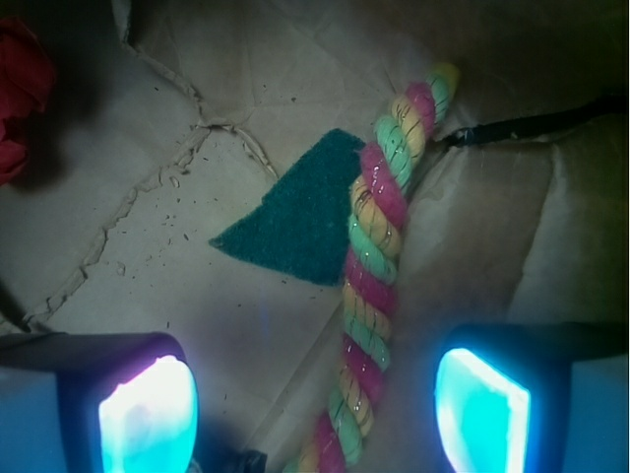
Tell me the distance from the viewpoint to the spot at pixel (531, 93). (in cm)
Roughly 9.9 cm
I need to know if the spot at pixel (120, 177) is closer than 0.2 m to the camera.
Yes
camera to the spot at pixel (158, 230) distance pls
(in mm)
Roughly 123 mm
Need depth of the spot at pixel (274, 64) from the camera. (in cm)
Roughly 13.2 cm
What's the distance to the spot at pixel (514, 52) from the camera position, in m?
Roughly 0.095 m
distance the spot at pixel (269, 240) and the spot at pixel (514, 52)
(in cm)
Roughly 9.8 cm
